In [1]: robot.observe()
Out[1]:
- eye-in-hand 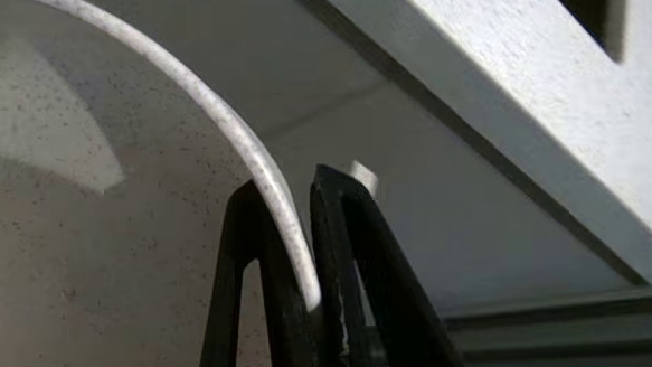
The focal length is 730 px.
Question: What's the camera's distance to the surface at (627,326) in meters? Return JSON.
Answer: {"value_m": 0.678}

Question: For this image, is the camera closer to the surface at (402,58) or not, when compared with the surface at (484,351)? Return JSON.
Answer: {"value": true}

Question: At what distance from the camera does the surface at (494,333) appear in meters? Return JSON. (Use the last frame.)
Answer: {"value_m": 0.775}

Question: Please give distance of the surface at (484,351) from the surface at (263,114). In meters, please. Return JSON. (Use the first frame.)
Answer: {"value_m": 0.398}

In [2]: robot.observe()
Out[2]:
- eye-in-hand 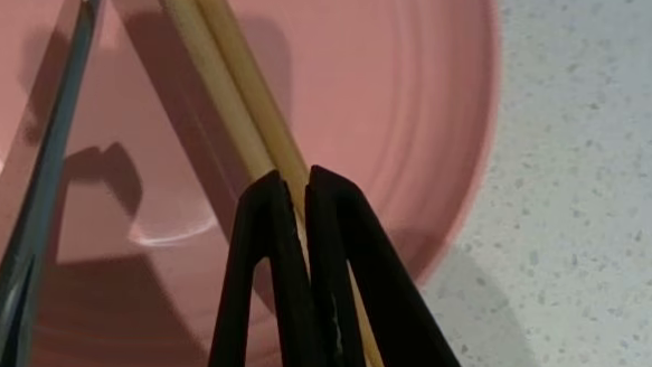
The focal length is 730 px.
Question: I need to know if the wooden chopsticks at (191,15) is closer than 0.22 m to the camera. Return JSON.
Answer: {"value": true}

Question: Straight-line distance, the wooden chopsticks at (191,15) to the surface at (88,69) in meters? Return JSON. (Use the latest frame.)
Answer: {"value_m": 0.045}

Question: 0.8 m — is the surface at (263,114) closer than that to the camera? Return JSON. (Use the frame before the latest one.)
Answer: {"value": true}

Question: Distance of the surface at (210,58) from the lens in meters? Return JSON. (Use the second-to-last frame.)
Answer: {"value_m": 0.482}

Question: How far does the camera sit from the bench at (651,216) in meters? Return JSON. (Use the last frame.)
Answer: {"value_m": 0.317}

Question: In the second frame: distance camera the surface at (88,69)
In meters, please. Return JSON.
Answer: {"value_m": 0.195}

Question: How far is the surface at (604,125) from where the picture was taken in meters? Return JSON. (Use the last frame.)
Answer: {"value_m": 0.309}

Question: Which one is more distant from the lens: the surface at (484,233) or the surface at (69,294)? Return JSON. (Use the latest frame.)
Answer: {"value": "surface at (484,233)"}

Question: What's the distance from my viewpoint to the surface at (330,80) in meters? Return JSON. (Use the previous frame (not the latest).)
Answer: {"value_m": 0.479}

